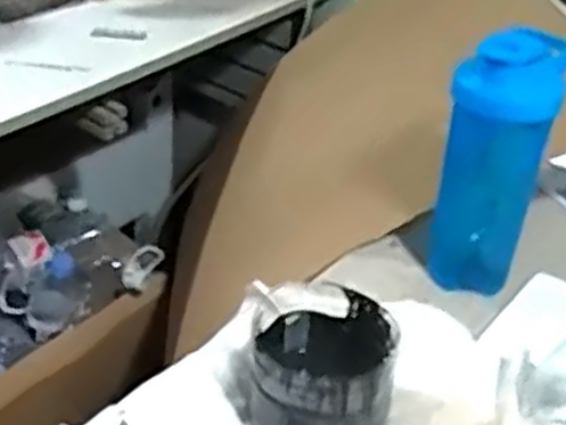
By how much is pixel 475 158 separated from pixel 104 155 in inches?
46.82

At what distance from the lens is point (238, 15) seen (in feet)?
4.56

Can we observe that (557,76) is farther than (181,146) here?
No

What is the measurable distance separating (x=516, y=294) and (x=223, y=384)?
11.77 inches

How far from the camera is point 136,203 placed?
1904mm

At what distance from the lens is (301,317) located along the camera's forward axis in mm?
659

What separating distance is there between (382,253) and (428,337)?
0.14m

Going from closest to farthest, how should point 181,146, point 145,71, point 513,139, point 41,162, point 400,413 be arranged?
point 400,413 < point 513,139 < point 145,71 < point 41,162 < point 181,146

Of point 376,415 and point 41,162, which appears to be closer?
point 376,415

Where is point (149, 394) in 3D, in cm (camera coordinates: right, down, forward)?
(-10.3, 14.1, 66.5)

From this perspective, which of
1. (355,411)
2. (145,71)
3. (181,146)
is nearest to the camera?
(355,411)

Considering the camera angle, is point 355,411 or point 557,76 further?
point 557,76

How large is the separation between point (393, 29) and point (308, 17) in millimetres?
399

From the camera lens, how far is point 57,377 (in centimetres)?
132.7

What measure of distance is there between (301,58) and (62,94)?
372mm

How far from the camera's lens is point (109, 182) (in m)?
1.84

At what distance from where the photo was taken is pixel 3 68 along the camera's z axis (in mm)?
1176

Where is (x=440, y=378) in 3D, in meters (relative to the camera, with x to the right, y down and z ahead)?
(0.121, 0.128, 0.676)

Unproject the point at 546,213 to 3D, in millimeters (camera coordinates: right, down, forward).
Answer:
(288, 1, 971)

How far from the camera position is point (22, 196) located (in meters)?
1.65

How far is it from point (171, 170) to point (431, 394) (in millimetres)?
1319

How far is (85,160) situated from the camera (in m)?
1.77

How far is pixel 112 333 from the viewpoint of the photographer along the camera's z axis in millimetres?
1405
